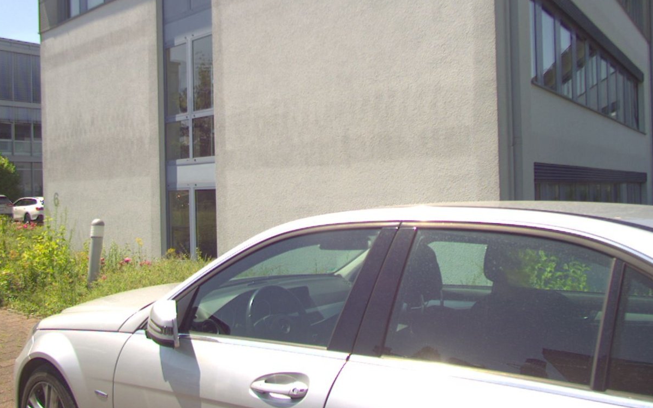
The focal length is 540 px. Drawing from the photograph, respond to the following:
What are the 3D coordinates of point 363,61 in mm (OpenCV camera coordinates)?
(581, -2232, 8814)

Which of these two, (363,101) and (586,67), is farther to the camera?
(586,67)

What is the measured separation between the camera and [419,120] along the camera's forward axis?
8308 mm

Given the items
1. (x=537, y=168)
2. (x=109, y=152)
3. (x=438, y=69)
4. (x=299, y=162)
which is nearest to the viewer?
(x=438, y=69)

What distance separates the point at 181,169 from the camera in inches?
466

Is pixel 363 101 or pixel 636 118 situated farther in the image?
pixel 636 118

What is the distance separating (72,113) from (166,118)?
396 centimetres

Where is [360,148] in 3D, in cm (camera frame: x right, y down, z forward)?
(54, -87, 891)

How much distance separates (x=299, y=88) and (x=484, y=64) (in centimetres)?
327

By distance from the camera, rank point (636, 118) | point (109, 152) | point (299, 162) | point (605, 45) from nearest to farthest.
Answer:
point (299, 162) < point (109, 152) < point (605, 45) < point (636, 118)

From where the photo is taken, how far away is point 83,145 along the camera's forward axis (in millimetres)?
13971

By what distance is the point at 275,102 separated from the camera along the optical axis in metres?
9.93

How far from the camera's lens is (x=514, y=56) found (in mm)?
7788

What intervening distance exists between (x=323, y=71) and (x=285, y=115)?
42.9 inches

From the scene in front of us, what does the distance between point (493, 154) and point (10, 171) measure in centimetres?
3087

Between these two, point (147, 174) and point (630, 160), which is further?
point (630, 160)

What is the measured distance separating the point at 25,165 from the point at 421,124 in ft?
114

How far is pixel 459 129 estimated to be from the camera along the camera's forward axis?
7911mm

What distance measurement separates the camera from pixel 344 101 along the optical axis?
29.7ft

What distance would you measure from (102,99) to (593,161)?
38.0 feet

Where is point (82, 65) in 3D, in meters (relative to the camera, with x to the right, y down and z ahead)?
(-6.54, -3.61, 13.90)

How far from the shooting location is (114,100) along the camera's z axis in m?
13.0

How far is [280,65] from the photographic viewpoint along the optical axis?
9870 mm
